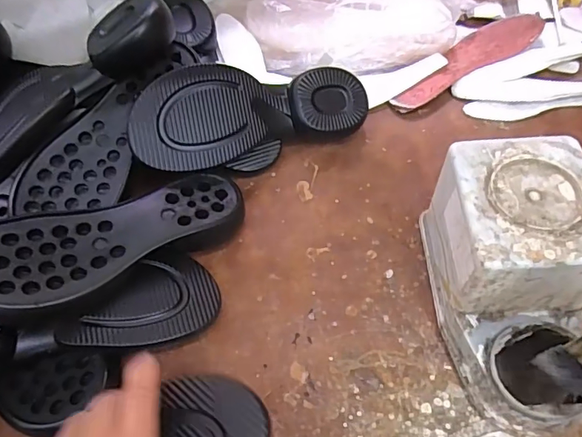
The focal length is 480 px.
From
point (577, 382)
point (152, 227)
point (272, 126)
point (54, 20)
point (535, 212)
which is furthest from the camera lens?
point (54, 20)

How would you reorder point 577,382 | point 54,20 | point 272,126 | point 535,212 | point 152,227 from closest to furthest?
point 577,382, point 535,212, point 152,227, point 272,126, point 54,20

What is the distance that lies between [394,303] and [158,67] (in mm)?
319

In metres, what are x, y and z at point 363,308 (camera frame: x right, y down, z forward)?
(0.064, 0.079, 0.428)

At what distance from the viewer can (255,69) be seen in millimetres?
565

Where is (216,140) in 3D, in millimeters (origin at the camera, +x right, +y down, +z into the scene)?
(-71, -74, 462)

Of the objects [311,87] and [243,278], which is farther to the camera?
[311,87]

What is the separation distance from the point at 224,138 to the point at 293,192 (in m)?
0.09

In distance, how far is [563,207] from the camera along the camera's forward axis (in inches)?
13.33

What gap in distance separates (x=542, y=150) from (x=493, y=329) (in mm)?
141

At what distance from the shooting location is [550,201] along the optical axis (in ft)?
1.13

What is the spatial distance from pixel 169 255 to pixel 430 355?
0.24 meters

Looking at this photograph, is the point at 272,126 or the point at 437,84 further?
the point at 437,84

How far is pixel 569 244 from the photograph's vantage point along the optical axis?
322mm

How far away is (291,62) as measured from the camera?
1.888 ft

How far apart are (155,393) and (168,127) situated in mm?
241

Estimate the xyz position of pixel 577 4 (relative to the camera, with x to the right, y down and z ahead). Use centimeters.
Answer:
(37.6, -28.0, 63.5)

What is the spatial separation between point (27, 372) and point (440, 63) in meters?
0.53

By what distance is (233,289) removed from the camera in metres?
0.45

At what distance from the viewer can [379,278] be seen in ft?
1.45

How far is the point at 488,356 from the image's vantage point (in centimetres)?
36.0

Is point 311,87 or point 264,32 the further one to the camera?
point 264,32

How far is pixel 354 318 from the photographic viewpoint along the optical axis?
423 millimetres
